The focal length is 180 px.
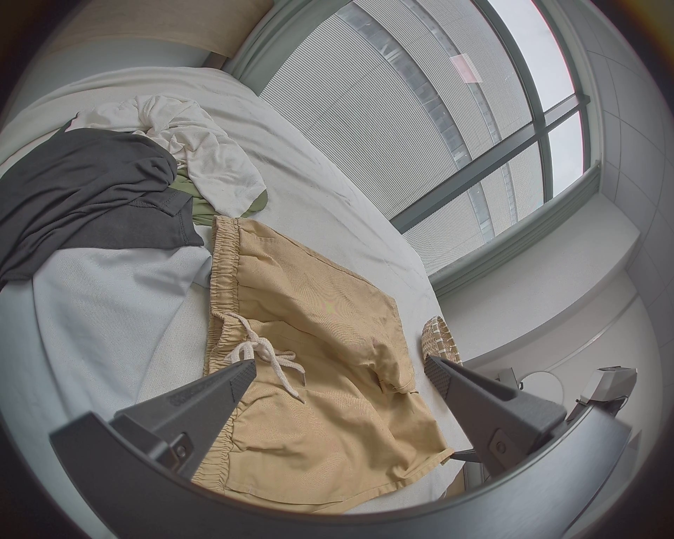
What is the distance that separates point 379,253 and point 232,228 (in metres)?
0.536

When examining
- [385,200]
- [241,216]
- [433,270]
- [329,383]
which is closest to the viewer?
[329,383]

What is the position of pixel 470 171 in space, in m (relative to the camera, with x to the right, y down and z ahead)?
(0.999, -0.731, 1.060)

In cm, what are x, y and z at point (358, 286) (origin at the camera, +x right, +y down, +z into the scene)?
(5.0, 3.7, 41.5)

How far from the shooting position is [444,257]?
162.8cm

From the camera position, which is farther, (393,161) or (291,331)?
(393,161)

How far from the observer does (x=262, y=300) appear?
0.185 meters

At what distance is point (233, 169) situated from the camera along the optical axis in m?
0.255

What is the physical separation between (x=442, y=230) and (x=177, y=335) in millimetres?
1695

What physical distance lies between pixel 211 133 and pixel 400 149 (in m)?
1.198

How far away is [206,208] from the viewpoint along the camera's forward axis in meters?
0.210

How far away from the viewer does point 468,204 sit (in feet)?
4.001

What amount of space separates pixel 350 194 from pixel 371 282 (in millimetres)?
524

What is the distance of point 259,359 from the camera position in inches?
6.61

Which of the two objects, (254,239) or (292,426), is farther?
(254,239)

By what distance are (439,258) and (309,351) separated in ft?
5.818

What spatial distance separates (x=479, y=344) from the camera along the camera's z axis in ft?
4.738

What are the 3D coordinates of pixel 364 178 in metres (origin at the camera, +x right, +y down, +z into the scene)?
(0.198, -0.641, 1.188)

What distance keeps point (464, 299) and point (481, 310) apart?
8.84 inches

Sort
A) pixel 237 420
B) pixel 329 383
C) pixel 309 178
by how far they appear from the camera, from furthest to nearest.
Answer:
1. pixel 309 178
2. pixel 329 383
3. pixel 237 420

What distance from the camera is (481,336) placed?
1455 mm

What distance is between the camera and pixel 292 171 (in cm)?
46.7

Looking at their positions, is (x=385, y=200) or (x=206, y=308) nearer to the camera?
(x=206, y=308)
